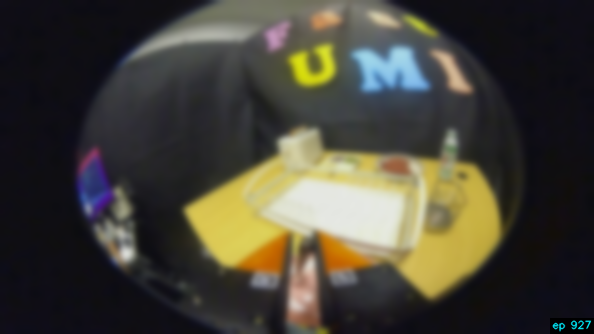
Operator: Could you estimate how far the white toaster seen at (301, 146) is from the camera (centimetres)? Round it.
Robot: 60
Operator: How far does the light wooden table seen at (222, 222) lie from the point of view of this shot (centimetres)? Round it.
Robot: 38
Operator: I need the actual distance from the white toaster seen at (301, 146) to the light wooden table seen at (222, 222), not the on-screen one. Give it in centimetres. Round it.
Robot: 43
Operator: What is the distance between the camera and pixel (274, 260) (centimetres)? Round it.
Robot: 9
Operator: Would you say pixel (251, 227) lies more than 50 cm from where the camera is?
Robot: No
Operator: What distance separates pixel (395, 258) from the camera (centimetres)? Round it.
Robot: 18
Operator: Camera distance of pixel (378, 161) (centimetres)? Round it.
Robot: 57
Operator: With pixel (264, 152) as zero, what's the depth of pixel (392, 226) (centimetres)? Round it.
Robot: -91
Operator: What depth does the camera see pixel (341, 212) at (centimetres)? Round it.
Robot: 35
